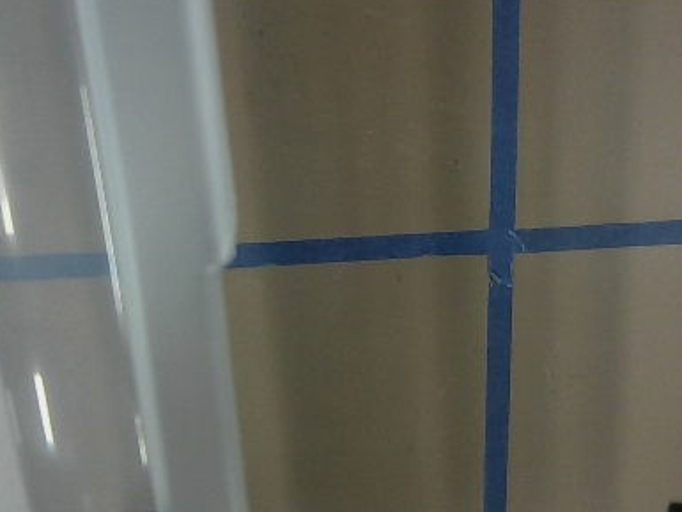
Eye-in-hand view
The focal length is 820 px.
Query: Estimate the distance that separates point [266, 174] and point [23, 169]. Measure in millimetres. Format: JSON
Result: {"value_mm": 87}
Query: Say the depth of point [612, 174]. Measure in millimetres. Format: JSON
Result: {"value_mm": 310}
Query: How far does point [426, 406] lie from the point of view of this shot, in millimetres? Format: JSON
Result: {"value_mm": 342}
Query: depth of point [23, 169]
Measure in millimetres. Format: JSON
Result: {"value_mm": 299}
